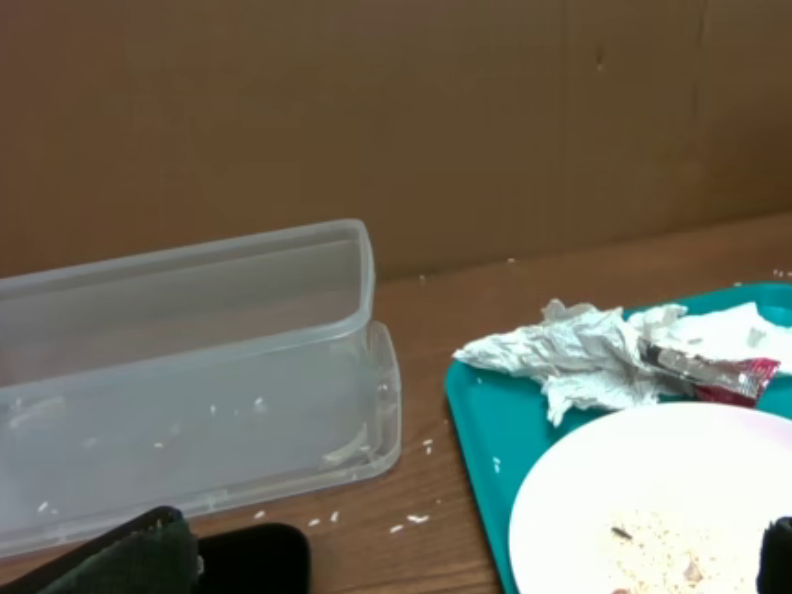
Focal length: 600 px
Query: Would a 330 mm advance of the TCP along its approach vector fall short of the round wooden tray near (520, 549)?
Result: There isn't a round wooden tray in this view.
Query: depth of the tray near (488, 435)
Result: 376 mm.
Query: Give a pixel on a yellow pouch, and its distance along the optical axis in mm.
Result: I don't see any yellow pouch in this image.
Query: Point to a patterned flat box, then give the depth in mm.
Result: I can't answer that: there isn't a patterned flat box in the photo.
